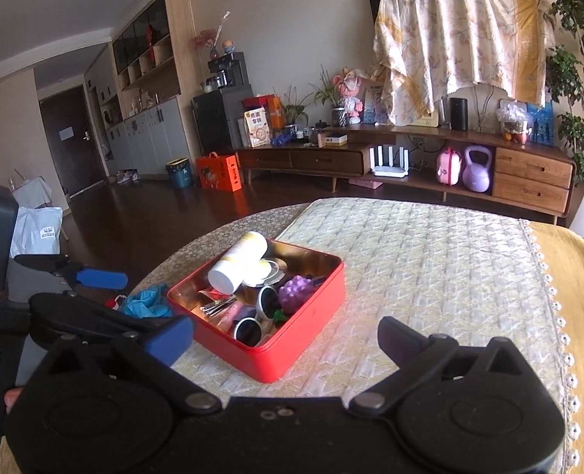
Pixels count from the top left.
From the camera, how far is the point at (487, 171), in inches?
52.6 inches
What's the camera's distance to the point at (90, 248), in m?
2.053 metres
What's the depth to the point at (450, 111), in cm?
149.8 centimetres
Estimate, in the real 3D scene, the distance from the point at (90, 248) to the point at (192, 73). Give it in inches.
79.1 inches
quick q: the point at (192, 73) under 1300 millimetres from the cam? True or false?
false
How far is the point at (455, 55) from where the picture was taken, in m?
1.261 metres
